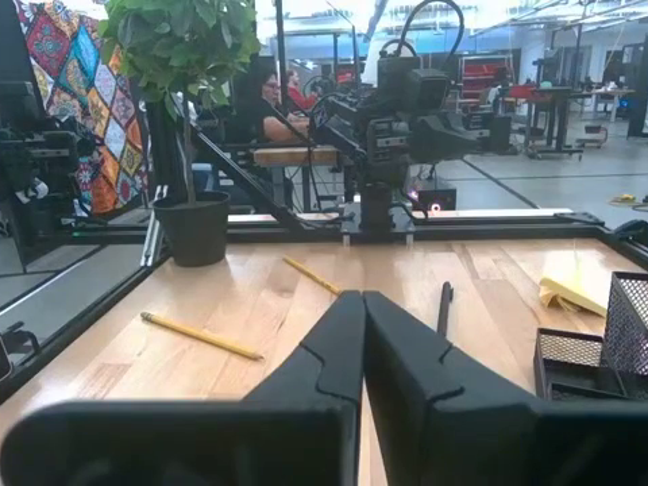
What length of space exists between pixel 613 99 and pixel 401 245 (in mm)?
5315

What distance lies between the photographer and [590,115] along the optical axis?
193.48 inches

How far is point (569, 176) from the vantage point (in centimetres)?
441.7

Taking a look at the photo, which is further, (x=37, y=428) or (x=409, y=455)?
(x=409, y=455)

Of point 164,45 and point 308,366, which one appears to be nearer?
point 308,366

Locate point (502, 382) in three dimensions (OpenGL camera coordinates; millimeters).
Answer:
(26, -20, -62)

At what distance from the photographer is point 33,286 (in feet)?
8.655

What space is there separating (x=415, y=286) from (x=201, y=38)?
17.89 inches

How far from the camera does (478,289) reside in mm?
564

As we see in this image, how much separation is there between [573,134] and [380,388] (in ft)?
18.976

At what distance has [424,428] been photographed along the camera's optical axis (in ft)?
0.202

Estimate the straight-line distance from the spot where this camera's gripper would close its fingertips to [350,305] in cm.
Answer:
1.8

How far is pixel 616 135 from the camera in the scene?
504.7 centimetres

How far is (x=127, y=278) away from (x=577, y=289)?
1.964 ft

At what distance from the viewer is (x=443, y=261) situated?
2.162ft

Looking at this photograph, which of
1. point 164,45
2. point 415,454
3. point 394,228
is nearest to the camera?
point 415,454

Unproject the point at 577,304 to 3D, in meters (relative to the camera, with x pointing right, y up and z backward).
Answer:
(0.290, -0.070, -0.493)

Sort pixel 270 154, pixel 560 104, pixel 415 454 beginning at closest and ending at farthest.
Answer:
1. pixel 415 454
2. pixel 270 154
3. pixel 560 104

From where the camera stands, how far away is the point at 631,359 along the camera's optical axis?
32.1 cm

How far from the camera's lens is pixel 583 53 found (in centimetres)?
458.3

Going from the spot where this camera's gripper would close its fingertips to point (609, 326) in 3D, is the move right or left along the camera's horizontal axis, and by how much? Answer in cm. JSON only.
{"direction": "right", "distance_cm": 22.8}

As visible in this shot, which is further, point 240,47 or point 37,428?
point 240,47

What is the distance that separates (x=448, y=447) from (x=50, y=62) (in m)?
3.960

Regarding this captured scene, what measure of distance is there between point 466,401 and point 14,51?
358.6 cm

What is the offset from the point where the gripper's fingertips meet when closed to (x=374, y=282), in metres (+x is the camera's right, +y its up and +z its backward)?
(0.059, -0.036, -0.490)

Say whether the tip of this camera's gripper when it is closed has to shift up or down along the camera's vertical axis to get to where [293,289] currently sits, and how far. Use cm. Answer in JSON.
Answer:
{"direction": "down", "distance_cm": 4.5}

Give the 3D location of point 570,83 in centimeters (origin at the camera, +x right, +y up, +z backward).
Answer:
(267.3, 173.5, -465.5)
